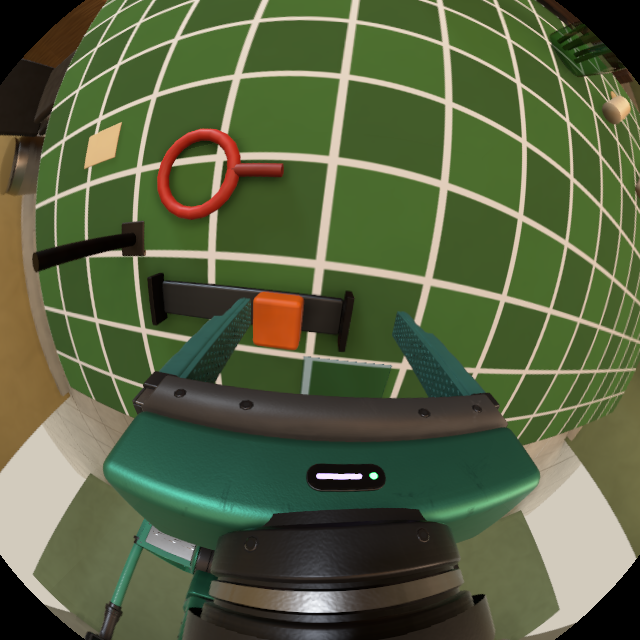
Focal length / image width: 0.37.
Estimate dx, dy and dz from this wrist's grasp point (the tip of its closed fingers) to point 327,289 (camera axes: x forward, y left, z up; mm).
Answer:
(66, -5, 33)

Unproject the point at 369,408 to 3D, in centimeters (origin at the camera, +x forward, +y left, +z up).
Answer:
(7.3, -1.6, -2.9)

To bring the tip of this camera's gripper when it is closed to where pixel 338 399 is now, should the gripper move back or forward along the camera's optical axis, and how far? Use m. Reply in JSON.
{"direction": "back", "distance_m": 0.132}

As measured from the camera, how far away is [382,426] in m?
0.066

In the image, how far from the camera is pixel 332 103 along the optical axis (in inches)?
7.50

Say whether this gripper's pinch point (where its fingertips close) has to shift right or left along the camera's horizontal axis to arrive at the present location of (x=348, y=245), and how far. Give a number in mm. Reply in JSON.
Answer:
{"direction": "right", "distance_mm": 28}

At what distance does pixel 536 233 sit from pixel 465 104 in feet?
0.672

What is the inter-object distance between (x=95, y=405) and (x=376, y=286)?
2.760 meters

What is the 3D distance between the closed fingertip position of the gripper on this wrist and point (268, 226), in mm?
125

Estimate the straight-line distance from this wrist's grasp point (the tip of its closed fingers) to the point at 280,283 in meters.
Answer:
0.090

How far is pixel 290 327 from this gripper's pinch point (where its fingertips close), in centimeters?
4.6

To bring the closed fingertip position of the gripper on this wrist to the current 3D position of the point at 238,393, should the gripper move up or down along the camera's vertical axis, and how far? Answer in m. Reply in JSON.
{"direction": "down", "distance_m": 0.027}

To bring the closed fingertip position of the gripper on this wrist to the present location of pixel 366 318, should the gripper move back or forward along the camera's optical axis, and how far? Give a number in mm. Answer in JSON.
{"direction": "forward", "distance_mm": 78}

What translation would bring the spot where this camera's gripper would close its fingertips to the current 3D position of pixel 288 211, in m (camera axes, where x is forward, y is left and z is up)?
(0.034, 0.038, 0.116)

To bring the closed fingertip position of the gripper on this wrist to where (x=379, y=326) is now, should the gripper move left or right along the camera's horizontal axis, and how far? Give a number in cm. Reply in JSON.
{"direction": "right", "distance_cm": 7.0}

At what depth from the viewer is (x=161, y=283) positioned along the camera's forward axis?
26.7cm

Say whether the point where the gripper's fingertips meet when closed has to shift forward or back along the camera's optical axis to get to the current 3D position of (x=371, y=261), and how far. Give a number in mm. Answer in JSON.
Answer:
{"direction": "forward", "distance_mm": 52}

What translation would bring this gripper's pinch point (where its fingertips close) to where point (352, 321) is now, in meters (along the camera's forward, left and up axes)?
(0.080, -0.036, -0.004)

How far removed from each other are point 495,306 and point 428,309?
112 mm

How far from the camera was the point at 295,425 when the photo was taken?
0.210ft
